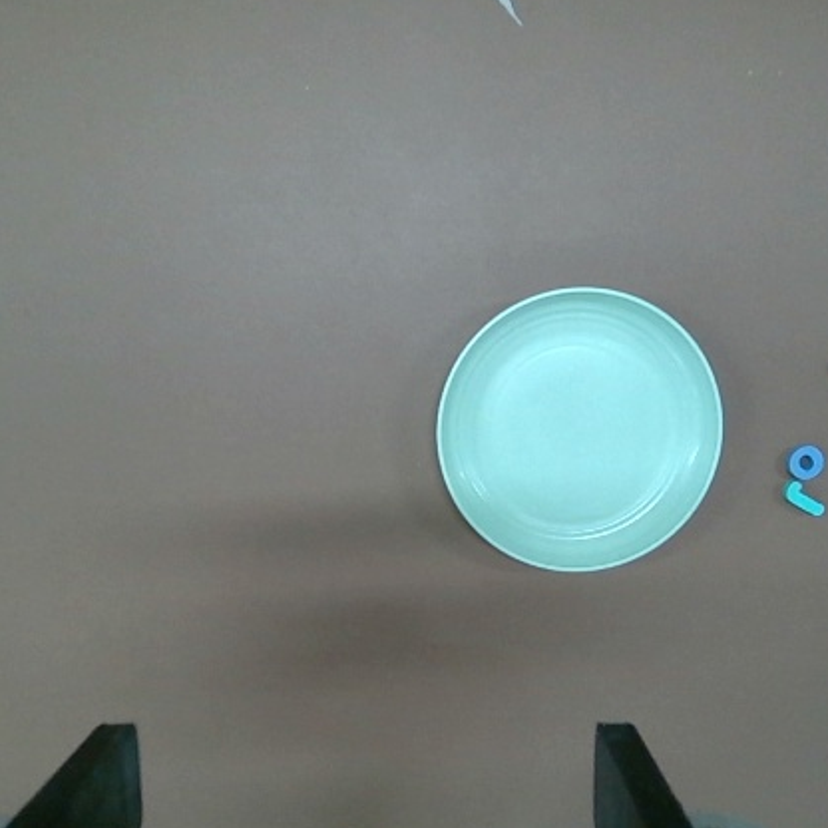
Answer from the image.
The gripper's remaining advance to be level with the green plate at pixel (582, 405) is thirty-nine centimetres.
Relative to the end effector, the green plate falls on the right.
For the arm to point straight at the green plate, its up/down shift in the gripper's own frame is six centimetres up.
